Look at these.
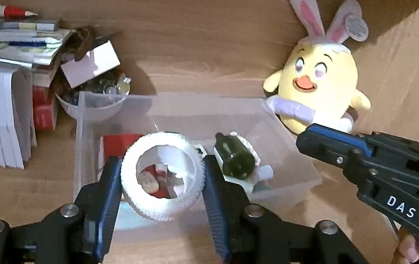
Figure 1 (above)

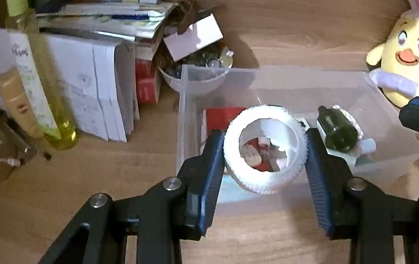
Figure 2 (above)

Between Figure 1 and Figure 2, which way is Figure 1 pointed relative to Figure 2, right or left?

right

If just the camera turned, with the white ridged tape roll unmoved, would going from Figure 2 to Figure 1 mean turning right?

yes

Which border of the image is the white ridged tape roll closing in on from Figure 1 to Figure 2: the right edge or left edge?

right edge

